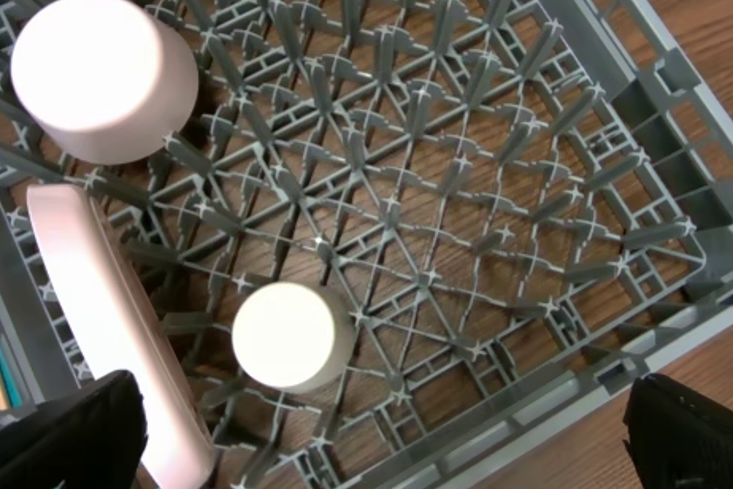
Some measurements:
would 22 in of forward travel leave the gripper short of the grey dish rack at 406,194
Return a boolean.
false

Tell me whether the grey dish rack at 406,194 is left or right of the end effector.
right

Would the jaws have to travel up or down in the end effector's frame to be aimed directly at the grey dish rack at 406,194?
down

